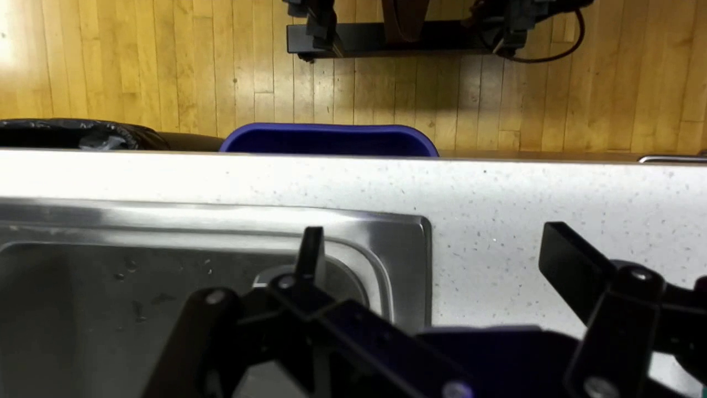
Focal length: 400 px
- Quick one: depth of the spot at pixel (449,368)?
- The distance from the camera to the spot at pixel (449,368) is 0.073 m.
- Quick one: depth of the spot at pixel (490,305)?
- The distance from the camera to the spot at pixel (490,305) is 0.319 m.
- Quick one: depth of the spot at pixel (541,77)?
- The distance from the camera to the spot at pixel (541,77) is 1.098 m.
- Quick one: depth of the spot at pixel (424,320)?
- The distance from the camera to the spot at pixel (424,320) is 0.324 m.
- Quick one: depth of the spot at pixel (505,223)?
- The distance from the camera to the spot at pixel (505,223) is 0.307 m.
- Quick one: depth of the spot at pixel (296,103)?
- The distance from the camera to the spot at pixel (296,103) is 1.178 m.
